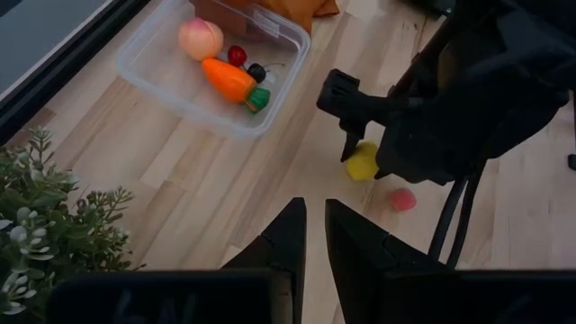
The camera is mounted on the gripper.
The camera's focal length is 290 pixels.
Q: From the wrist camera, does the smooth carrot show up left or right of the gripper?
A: From what I can see, left.
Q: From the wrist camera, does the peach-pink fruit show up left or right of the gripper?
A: From what I can see, left.
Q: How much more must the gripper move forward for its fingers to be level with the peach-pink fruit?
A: About 275 millimetres.
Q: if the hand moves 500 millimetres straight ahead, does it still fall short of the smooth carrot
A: no
